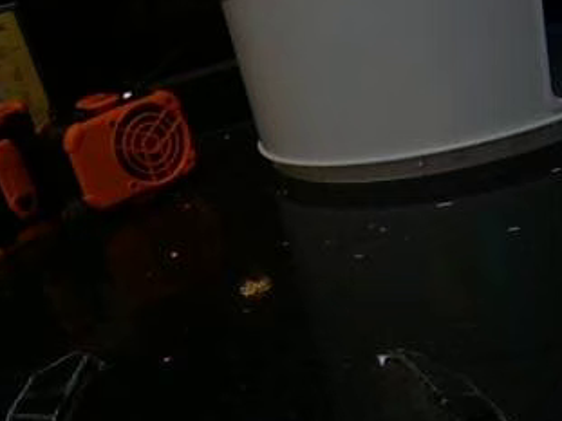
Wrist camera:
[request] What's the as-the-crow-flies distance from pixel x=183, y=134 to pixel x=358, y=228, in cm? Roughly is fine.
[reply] About 18 cm.
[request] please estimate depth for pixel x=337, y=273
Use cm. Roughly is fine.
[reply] Depth: 30 cm.
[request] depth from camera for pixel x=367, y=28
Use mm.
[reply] Close to 349 mm.
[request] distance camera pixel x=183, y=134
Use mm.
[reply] 466 mm.
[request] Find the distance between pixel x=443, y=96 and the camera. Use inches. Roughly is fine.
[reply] Estimated at 14 in.
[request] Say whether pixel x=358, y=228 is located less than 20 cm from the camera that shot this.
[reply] No.
